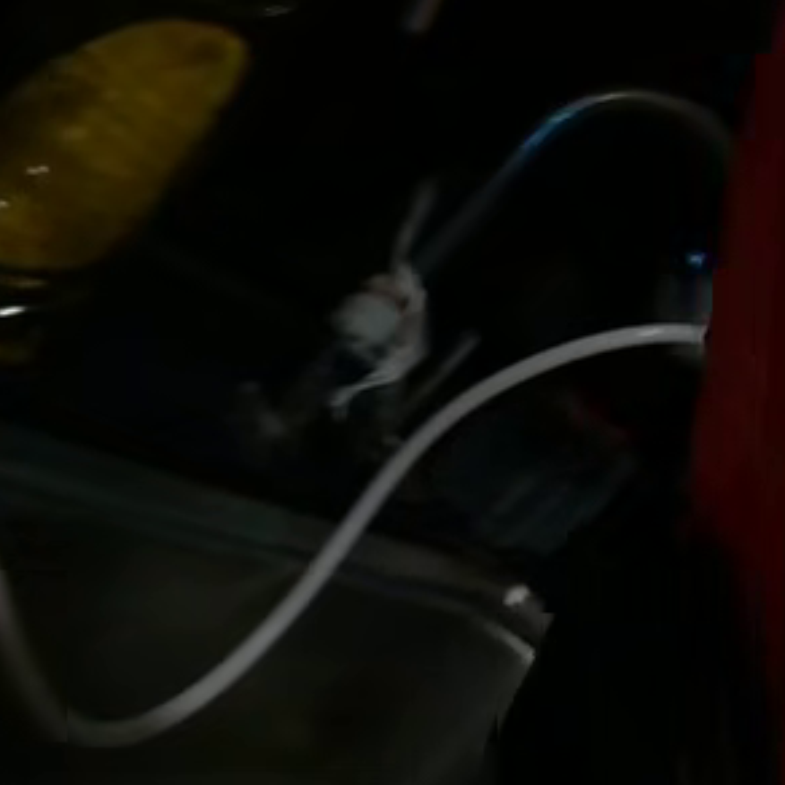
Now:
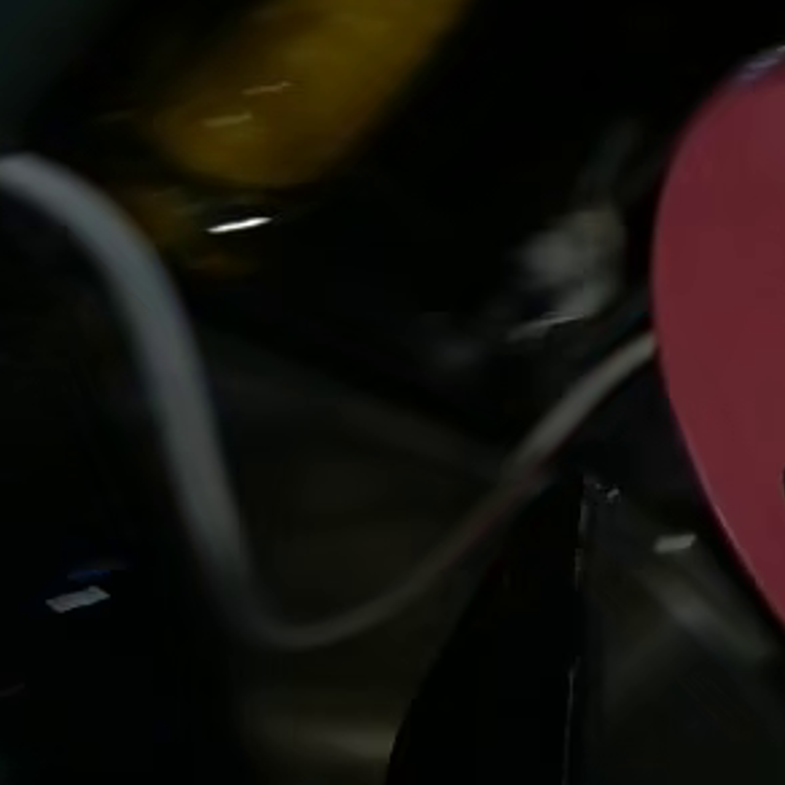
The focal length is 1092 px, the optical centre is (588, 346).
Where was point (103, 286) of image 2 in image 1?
out of view
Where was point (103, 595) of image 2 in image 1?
out of view
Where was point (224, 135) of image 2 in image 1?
out of view
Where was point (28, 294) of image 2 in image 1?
out of view
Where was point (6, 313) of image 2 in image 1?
out of view
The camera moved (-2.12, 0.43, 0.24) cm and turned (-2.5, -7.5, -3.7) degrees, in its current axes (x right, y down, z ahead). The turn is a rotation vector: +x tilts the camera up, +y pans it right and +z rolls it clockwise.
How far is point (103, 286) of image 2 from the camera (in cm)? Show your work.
In image 1: out of view, so can't triangulate
Depth by eye ≈ 39.6 cm
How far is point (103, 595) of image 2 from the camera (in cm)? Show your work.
In image 1: out of view, so can't triangulate
Depth by eye ≈ 26.0 cm
